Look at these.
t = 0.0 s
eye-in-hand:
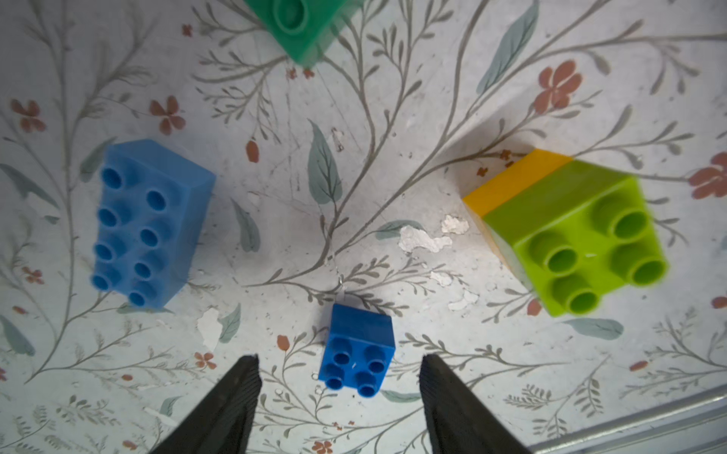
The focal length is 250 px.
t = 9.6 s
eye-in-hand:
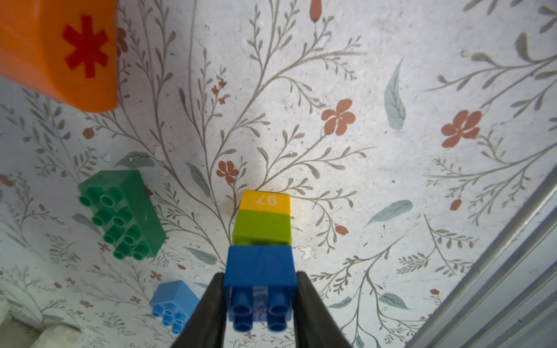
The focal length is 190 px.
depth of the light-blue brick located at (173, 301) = 18 centimetres
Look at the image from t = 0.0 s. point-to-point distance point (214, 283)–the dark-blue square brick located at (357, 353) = 8 centimetres
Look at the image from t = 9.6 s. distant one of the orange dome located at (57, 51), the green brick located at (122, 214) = the green brick
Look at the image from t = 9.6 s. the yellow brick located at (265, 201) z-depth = 12 centimetres
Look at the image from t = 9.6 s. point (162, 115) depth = 11 centimetres
